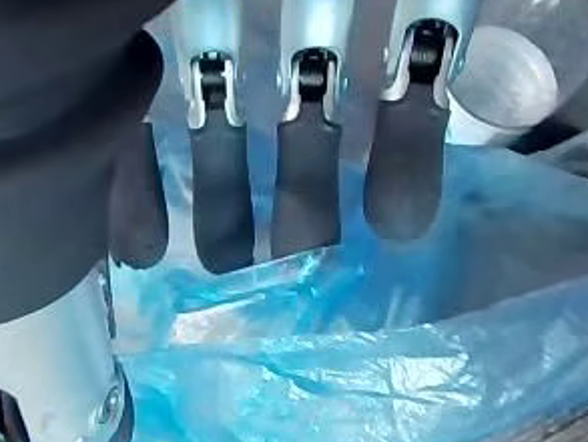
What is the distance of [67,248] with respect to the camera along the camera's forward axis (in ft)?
0.217

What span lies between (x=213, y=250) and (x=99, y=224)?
3.29 inches

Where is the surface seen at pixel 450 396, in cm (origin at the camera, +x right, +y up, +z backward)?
(3.8, -4.3, -15.8)

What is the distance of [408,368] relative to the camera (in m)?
0.157

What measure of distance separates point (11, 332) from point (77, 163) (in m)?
0.025

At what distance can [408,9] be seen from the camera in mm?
120

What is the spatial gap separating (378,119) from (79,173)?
0.085 metres

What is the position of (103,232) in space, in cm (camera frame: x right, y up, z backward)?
(-2.4, -0.1, -7.3)

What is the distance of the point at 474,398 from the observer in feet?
0.516

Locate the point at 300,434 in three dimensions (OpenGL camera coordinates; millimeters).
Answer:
(1, -56, -164)

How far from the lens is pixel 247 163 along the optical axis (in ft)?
0.512

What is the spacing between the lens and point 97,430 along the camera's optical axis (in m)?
0.087

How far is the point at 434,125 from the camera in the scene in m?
0.123

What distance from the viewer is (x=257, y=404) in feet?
0.527

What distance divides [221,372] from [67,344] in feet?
0.276

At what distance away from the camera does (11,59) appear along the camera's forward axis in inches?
1.94
